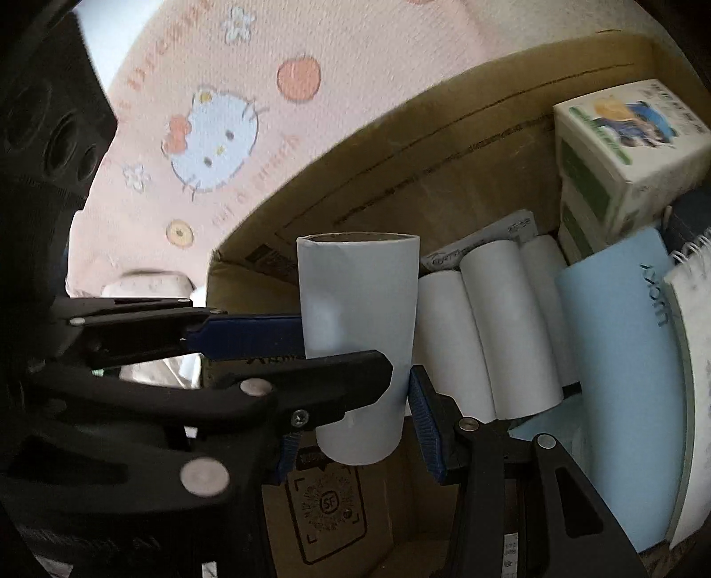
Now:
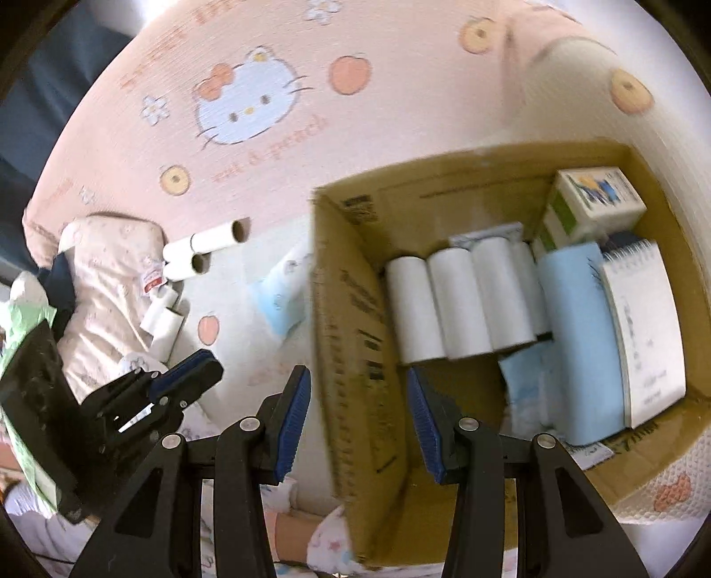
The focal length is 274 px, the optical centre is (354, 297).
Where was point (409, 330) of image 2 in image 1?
hidden
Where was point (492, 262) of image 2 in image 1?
[488, 285]
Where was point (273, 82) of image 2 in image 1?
[229, 116]
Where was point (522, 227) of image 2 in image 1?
[531, 216]
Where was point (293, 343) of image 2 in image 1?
hidden
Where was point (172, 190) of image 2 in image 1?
[180, 243]
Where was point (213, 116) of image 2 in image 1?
[189, 167]
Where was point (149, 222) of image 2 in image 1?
[174, 273]
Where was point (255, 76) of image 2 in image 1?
[210, 116]
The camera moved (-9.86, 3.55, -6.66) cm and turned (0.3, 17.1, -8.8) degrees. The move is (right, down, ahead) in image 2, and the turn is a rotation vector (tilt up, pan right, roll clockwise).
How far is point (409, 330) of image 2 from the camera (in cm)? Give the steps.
Match in image 1: hidden, so can't triangulate
Depth by eye ~ 25.3 cm
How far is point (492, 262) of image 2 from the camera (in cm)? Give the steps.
Match in image 1: (488, 285)
Lens distortion: too large to triangulate
Depth by eye ~ 23.6 cm
